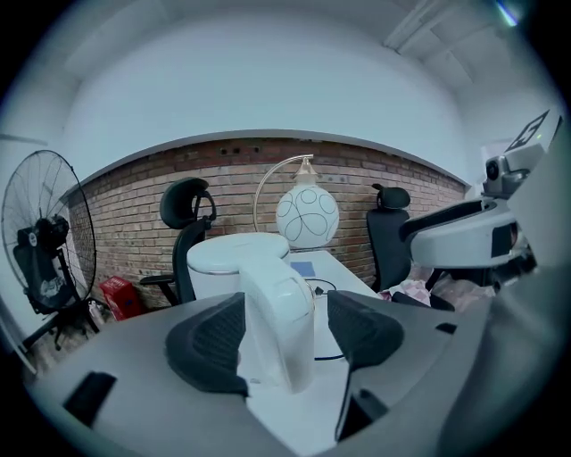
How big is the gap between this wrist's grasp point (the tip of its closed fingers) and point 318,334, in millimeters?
281

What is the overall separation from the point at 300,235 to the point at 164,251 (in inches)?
39.06

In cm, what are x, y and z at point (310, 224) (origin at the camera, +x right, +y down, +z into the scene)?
(3.8, -0.7, 22.3)

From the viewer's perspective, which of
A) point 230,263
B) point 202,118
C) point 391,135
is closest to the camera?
point 230,263

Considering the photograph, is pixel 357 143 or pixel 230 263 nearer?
pixel 230 263

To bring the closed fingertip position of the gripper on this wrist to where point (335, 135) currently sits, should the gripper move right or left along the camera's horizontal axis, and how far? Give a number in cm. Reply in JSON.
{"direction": "right", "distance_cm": 25.5}

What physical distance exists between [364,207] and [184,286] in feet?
3.389

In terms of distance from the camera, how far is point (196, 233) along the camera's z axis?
345mm

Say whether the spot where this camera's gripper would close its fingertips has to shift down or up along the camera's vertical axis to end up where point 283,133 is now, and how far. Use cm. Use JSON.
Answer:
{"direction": "up", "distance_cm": 54.9}

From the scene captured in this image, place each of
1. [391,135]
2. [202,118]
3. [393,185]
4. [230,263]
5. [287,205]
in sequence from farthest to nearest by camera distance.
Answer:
[393,185], [391,135], [202,118], [287,205], [230,263]

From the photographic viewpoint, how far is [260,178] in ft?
2.406

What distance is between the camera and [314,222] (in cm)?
22.2

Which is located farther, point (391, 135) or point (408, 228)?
point (391, 135)

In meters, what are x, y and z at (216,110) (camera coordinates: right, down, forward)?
(-0.364, -0.608, 0.512)

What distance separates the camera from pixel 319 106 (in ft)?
1.891

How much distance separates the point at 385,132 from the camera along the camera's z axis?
0.649 metres

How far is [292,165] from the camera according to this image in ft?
2.441

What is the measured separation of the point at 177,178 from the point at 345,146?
1.076 meters

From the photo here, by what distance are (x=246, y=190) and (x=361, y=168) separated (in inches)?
30.18

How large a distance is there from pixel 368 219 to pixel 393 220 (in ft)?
0.752

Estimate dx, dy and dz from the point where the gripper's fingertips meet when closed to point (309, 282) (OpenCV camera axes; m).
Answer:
(0.077, 0.158, 0.391)

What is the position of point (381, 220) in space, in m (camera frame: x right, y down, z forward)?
(0.534, -0.043, 0.676)

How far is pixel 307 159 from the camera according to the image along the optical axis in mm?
258

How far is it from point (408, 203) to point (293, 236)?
957mm

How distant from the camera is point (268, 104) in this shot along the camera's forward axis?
21.41 inches

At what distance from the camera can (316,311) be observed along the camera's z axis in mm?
361
